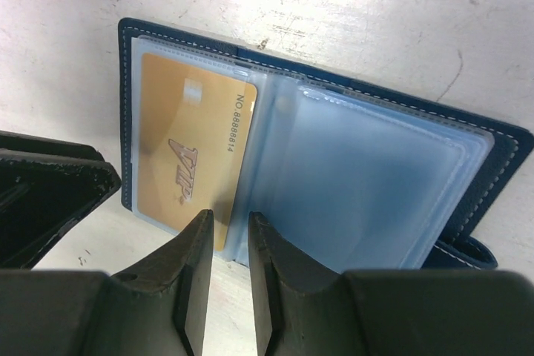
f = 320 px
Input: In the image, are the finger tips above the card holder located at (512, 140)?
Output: no
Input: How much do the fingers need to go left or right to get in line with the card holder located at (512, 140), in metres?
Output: 0.089 right
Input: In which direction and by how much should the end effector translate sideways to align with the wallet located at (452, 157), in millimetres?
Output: 68 right
